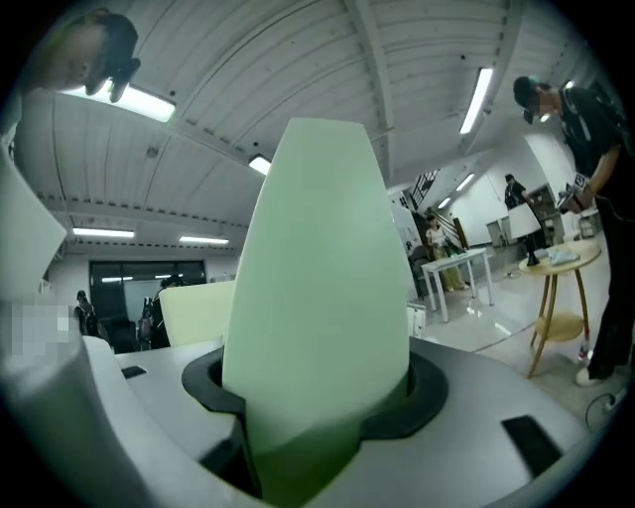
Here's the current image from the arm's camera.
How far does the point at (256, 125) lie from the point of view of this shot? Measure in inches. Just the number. 54.2
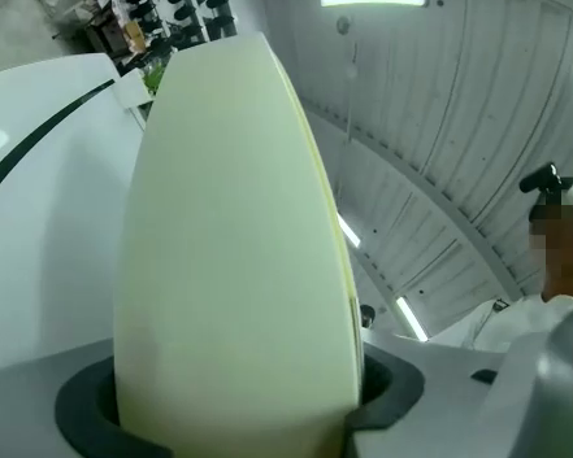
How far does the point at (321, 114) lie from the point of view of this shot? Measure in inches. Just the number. 115.7
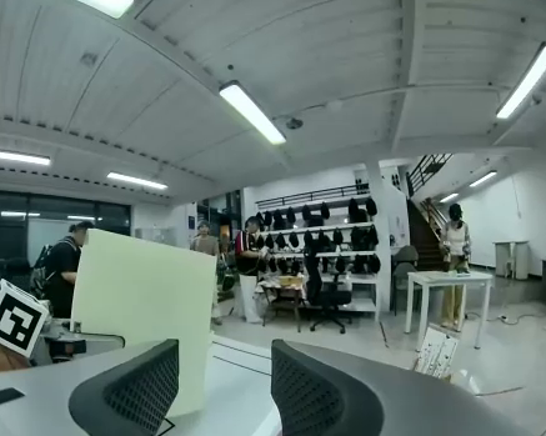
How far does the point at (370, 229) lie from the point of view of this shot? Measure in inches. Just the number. 107.4
